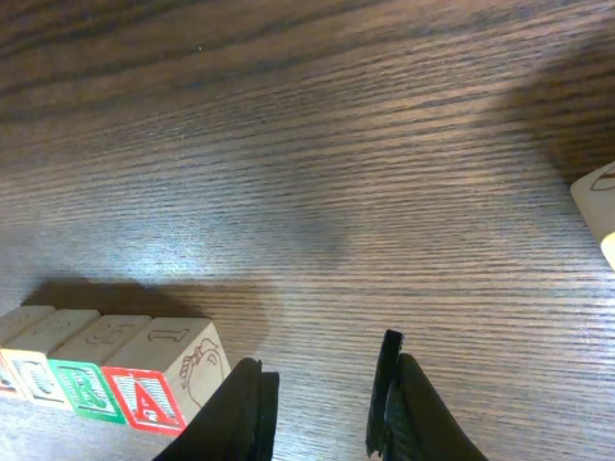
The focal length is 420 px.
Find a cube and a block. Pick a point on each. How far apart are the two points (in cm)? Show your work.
Cube: pixel (24, 352), depth ≈ 16.5 cm
Block: pixel (167, 370), depth ≈ 13.7 cm
Offset in the image plane ≈ 6.6 cm
Depth offset = 16.5 − 13.7 = 2.8 cm
Distance = √(offset in the image plane² + depth offset²) = √(6.6² + 2.8²) = 7.2 cm
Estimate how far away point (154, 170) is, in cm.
14.1
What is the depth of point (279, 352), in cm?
15.4
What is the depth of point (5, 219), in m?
0.184
